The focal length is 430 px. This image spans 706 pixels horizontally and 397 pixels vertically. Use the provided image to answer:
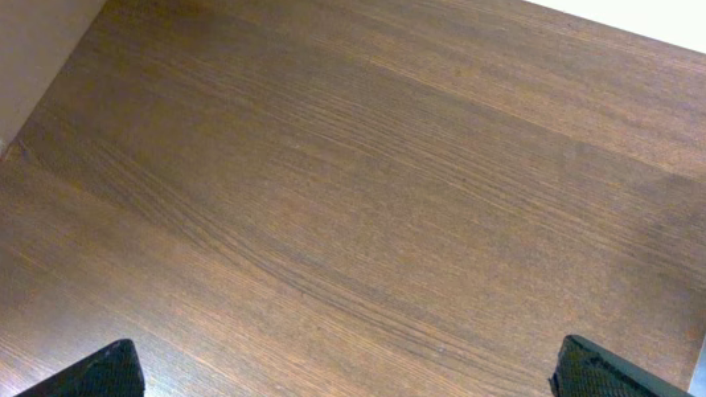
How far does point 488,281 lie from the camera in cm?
42.4

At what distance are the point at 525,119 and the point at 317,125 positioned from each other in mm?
230

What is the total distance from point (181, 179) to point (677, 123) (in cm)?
54.4

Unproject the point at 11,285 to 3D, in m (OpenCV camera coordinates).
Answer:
(-0.390, 0.099, 0.481)

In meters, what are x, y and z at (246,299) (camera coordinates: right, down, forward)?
(-0.111, 0.106, 0.446)

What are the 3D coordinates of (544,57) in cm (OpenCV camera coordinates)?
(21.7, -15.9, 48.9)

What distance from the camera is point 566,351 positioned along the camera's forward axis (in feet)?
0.302

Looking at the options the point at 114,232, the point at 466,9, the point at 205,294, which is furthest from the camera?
the point at 466,9

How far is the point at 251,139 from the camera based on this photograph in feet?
1.645

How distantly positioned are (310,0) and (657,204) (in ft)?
1.506

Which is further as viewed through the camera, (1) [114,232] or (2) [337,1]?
(2) [337,1]

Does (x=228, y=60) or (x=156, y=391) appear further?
(x=228, y=60)

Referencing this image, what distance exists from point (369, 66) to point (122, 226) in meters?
0.341

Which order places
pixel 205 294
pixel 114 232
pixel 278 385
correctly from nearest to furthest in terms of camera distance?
pixel 278 385 → pixel 205 294 → pixel 114 232

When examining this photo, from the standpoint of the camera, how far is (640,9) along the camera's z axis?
0.454 m

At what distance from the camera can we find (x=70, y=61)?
0.567m

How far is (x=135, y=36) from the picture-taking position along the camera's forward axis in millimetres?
566

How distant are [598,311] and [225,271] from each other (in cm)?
37.5

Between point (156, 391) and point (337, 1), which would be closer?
point (156, 391)

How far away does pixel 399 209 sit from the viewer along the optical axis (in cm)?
45.6

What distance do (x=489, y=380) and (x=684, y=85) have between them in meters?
0.375

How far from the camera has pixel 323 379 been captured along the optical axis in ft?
1.358

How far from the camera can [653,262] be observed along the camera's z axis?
1.347 ft
